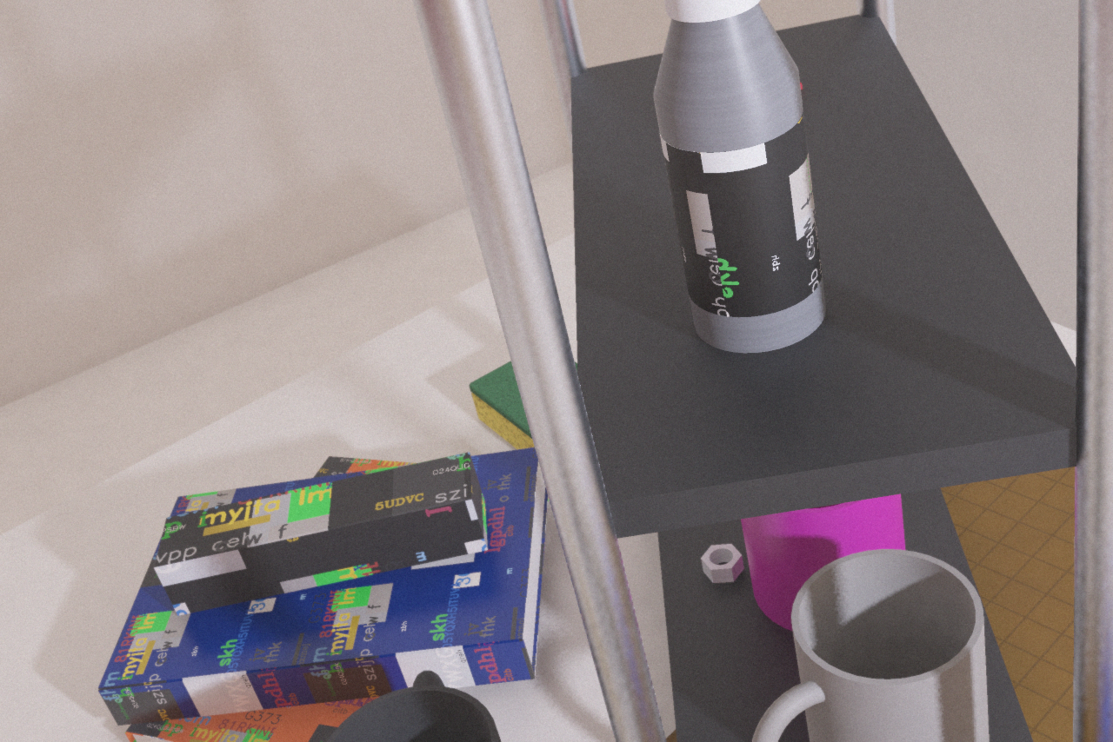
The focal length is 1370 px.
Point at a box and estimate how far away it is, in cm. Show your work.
Location: (323, 534)
Opposite edges: (155, 570), (483, 499)
Apparent span = √((483 - 155)² + (570 - 499)²) = 336 px
Physical span ≈ 18.2 cm
Distance from the camera = focal length × physical span / apparent span = 1370 × 18.2 / 336 = 74.2 cm
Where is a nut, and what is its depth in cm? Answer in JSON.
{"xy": [720, 557], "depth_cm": 74.6}
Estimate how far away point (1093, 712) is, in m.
0.467
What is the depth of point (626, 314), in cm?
51.0
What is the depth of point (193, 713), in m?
0.734
